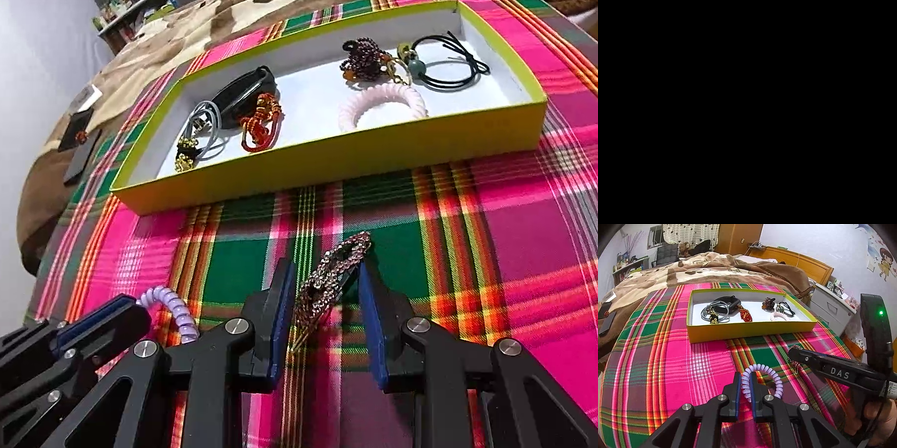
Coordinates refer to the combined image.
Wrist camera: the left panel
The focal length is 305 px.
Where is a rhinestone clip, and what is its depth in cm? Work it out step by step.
Position in the image: (331, 275)
Edge pixels: (295, 326), (366, 232)
Span in the image = sqrt((366 - 295)^2 + (326 - 232)^2) = 118 px
True span ≈ 5.2 cm
Depth = focal length * true span / span in the image = 305 * 5.2 / 118 = 13.4 cm
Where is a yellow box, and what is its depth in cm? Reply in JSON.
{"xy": [327, 161], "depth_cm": 15.2}
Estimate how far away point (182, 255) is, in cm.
17.1
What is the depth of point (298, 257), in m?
0.145
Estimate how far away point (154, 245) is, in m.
0.185
